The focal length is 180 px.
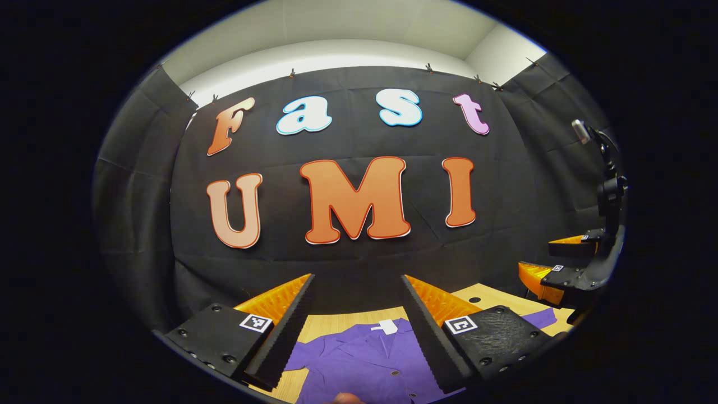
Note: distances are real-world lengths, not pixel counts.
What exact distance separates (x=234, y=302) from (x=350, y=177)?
89.1cm

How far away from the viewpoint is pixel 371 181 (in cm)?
65.3

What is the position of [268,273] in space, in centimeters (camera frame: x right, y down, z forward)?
(-37.2, 31.6, 63.1)

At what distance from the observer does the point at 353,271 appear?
2.161 ft

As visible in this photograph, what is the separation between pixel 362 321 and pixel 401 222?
51.0cm

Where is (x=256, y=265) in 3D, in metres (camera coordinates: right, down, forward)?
(-0.423, 0.277, 0.627)

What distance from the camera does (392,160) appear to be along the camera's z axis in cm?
66.2

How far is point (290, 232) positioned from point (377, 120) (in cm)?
62.2

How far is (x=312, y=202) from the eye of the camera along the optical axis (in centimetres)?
63.9

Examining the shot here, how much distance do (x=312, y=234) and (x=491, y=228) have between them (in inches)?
32.27

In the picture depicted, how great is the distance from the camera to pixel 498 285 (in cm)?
70.3

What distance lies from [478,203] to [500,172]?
10.64 inches

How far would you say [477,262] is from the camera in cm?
69.2

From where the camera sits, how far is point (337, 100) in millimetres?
669

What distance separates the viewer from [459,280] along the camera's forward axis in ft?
2.25

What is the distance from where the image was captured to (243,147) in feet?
2.09

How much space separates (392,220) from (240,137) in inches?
31.06

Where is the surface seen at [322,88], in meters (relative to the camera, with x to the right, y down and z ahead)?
(-0.168, -0.636, 0.671)
